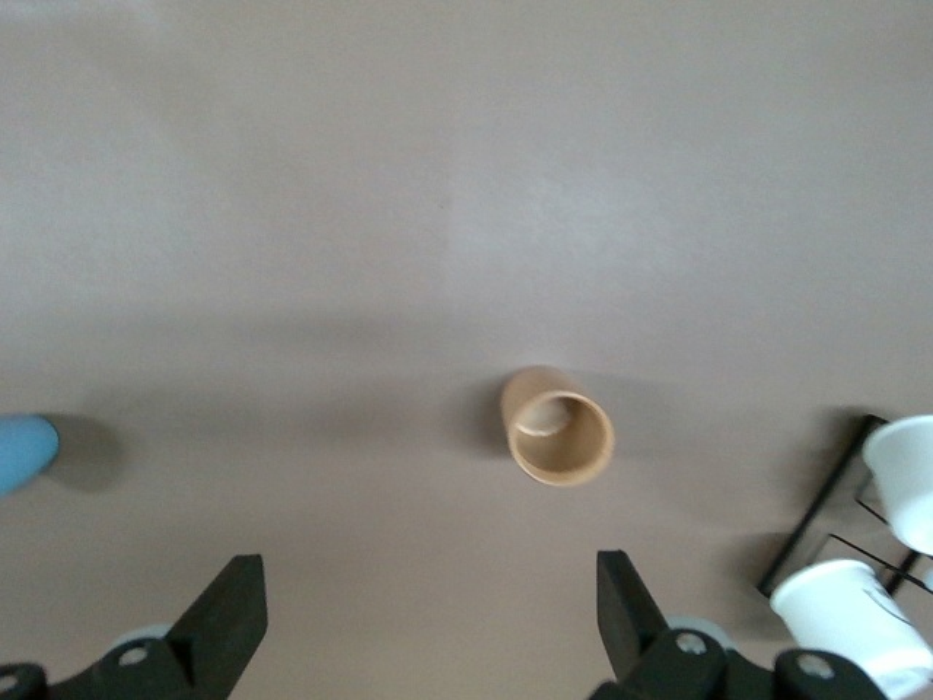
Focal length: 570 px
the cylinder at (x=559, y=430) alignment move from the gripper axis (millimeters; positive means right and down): [99, 59]
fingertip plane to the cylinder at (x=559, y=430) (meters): 0.37
